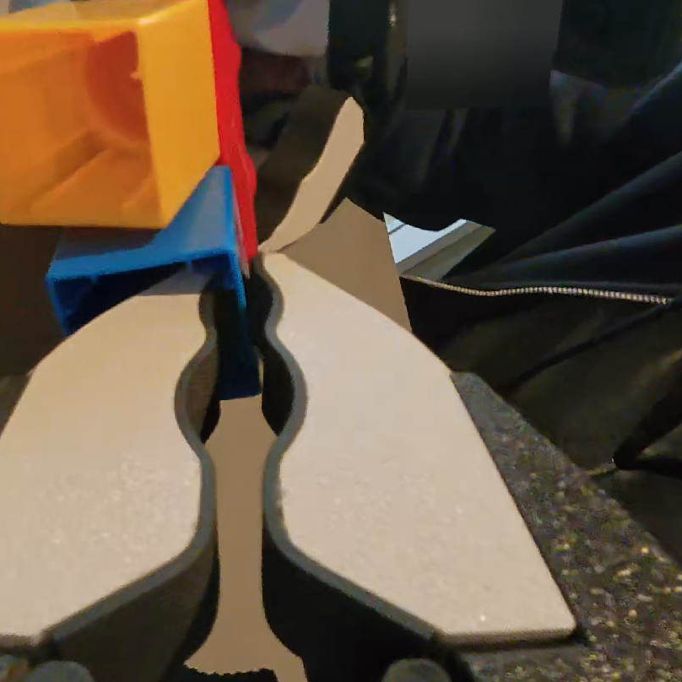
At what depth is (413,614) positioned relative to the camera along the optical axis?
67 mm

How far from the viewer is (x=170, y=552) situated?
69mm

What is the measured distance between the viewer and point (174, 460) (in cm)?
7.9

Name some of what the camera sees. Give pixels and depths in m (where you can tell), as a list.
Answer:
- blue block (127, 278)
- yellow block (74, 120): 0.104 m

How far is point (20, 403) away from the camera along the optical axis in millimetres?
84

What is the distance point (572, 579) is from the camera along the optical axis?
0.238ft

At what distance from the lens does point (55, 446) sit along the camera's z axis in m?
0.079

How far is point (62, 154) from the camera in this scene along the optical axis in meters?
0.106
